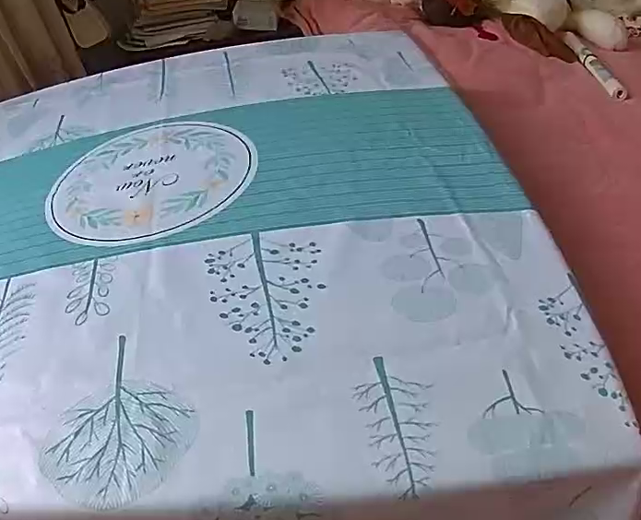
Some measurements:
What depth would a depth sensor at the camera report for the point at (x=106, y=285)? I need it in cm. 40.6 centimeters
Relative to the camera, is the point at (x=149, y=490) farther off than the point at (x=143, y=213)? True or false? false
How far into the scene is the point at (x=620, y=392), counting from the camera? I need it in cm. 31.9 centimeters
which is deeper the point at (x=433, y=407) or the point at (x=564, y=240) the point at (x=564, y=240)
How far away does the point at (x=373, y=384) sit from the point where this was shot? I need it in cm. 32.9 centimeters
